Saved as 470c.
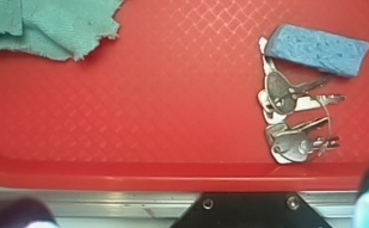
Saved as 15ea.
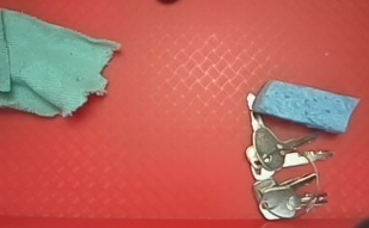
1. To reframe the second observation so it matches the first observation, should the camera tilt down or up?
down
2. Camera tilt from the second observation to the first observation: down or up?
down
